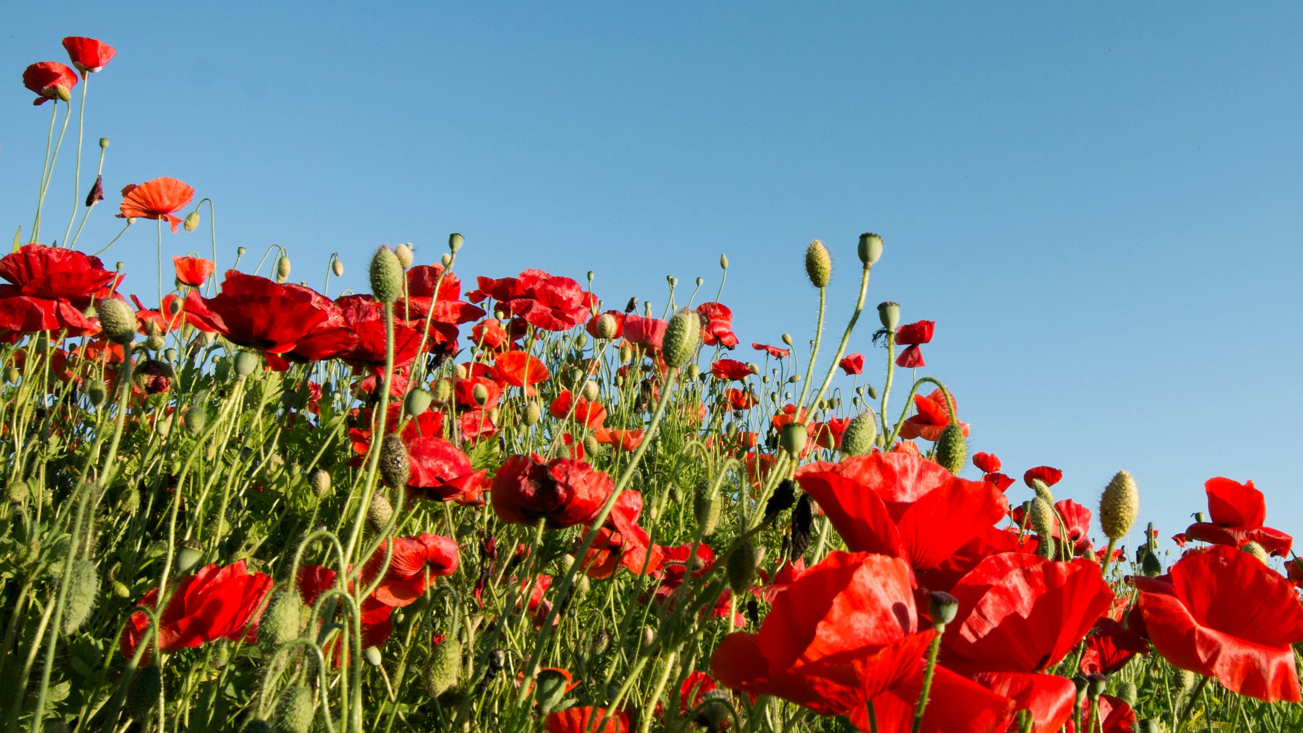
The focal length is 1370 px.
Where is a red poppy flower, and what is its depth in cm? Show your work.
Pixel: (1227, 621)
Edges: (1143, 577), (1300, 683)
Size in pixels = √((1300 - 1143)² + (683 - 577)²) = 189 px
Actual size ≈ 6.3 cm
Distance from the camera = focal length × actual size / size in pixels = 1370 × 6.3 / 189 = 45.7 cm
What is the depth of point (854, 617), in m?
0.368
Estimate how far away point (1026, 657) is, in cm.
40.8
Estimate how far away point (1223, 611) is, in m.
0.465
